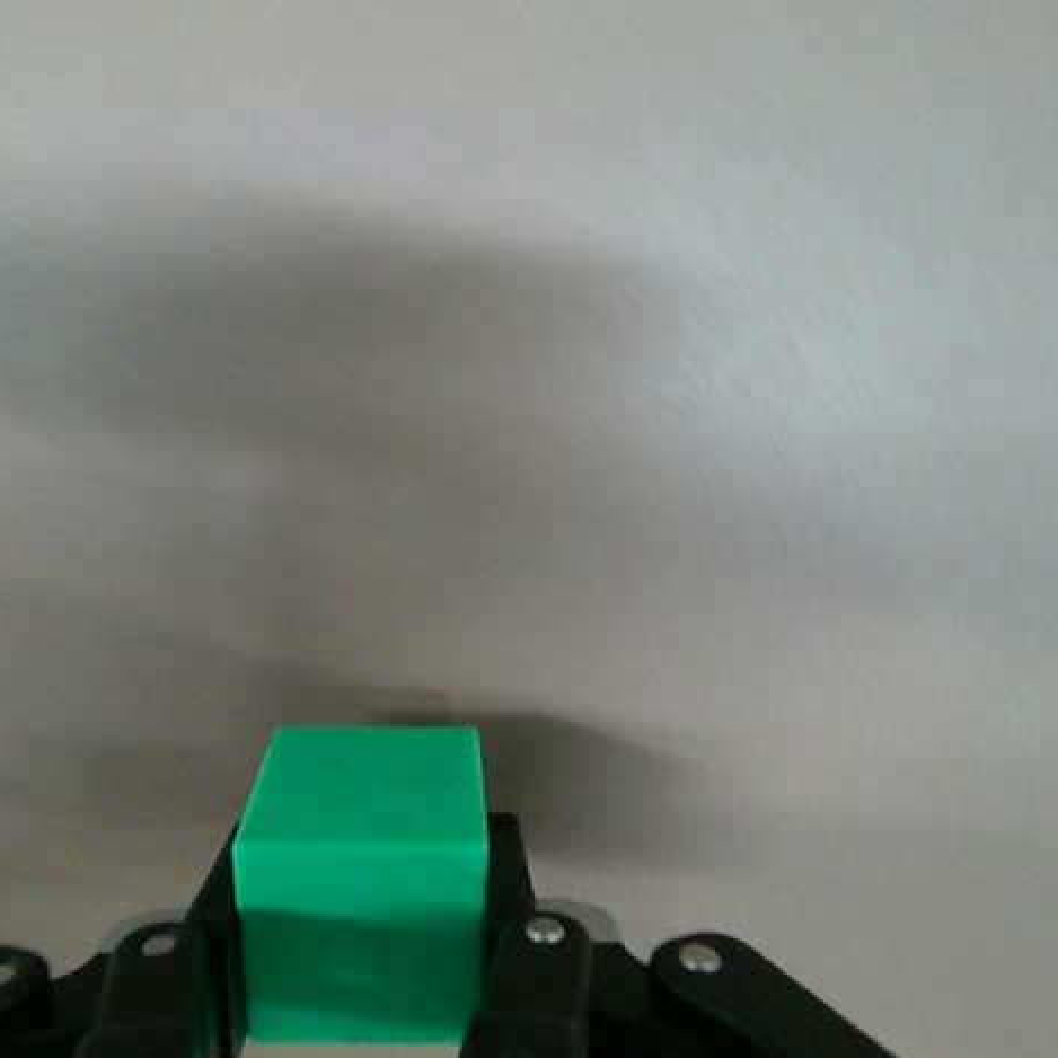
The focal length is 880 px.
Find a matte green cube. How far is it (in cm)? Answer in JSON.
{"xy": [364, 912], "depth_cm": 12.2}
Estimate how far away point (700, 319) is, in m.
0.15
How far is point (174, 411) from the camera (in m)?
0.16
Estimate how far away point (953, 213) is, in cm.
14.0
